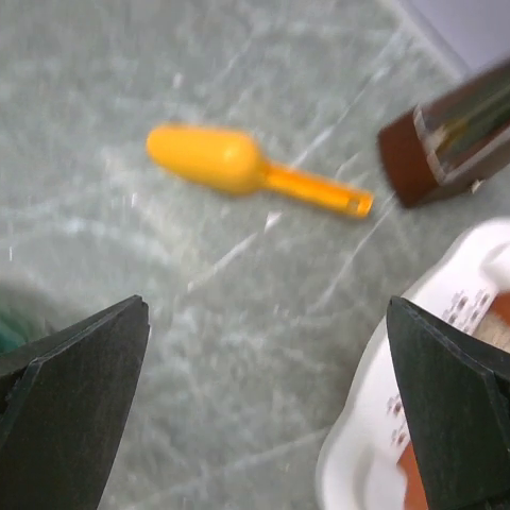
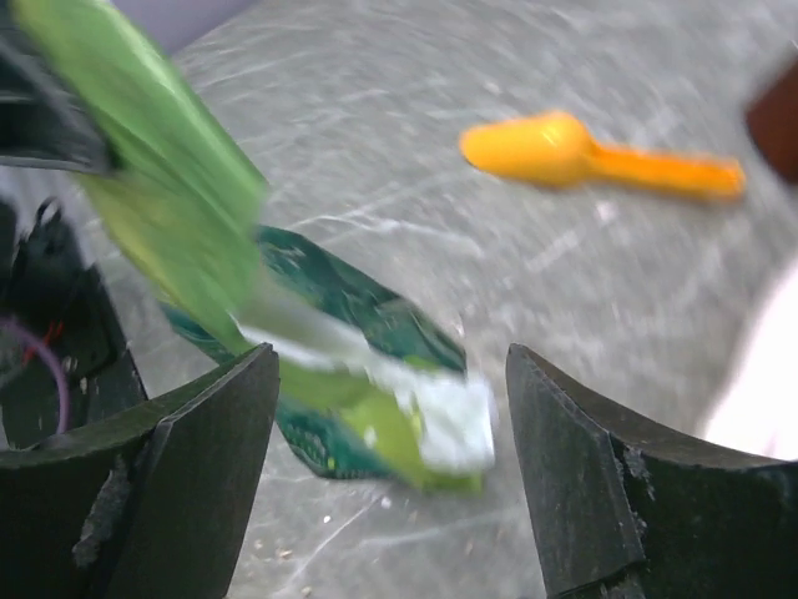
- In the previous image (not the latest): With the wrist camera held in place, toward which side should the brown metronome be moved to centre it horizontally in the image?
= left
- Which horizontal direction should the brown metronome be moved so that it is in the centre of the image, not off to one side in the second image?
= left
